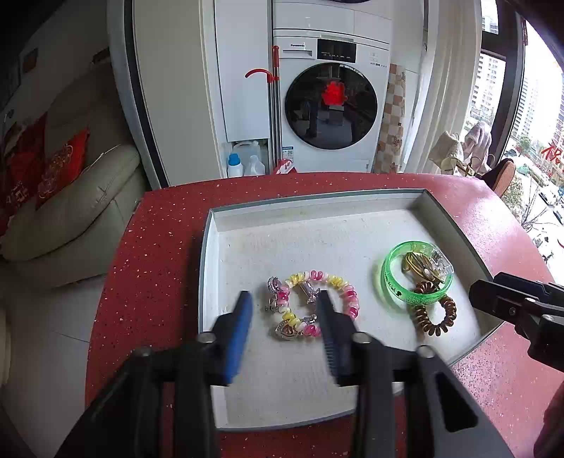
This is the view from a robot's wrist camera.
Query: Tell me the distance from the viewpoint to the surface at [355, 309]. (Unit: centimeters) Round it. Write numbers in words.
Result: seventeen centimetres
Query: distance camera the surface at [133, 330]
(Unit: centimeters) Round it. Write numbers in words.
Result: seventeen centimetres
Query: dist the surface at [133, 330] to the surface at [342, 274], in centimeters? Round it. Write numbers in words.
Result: twenty-three centimetres
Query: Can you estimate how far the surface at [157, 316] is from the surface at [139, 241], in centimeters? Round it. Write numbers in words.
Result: twelve centimetres
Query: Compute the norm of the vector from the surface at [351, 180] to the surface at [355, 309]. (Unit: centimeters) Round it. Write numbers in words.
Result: twenty-three centimetres
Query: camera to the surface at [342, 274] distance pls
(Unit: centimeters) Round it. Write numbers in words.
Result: twenty-one centimetres
